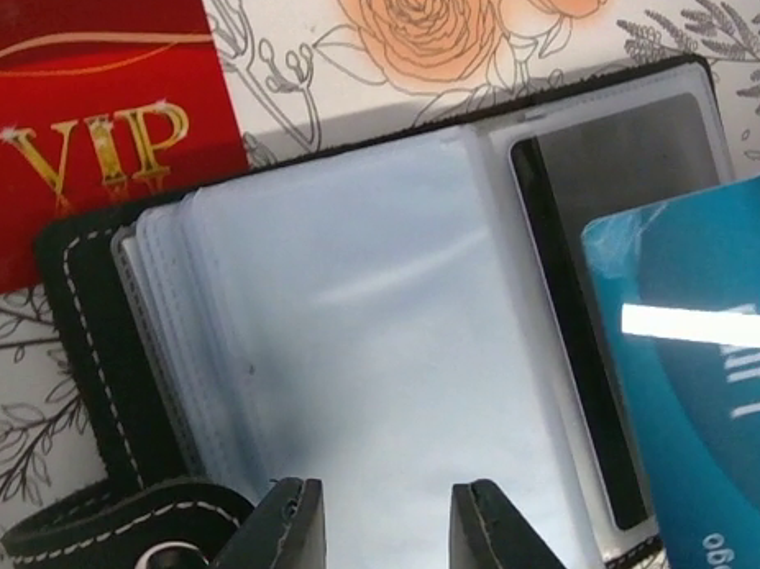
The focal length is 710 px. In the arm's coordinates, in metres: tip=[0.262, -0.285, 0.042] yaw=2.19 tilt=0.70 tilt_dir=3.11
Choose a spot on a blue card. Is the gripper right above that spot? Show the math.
Blue card: at (759, 276)
Spot straight below the gripper: (326, 486)
Gap right in the picture ≈ 0.068 m
Gap up in the picture ≈ 0.034 m
Picture right, in the arm's axes = (cos(yaw), sin(yaw)) = (cos(2.19), sin(2.19)) = (-0.580, 0.814)
Picture up, in the arm's axes = (-sin(yaw), cos(yaw)) = (-0.814, -0.580)
Move = gap right · picture right + gap up · picture up = 0.068 · (-0.580, 0.814) + 0.034 · (-0.814, -0.580) = (-0.067, 0.036) m
New position = tip + move = (0.262, -0.285) + (-0.067, 0.036) = (0.195, -0.249) m
Length of the move = √((-0.067)² + 0.036²) = 0.076 m
Lined up (within 0.02 m)? 0.076 ≥ 0.02, so no
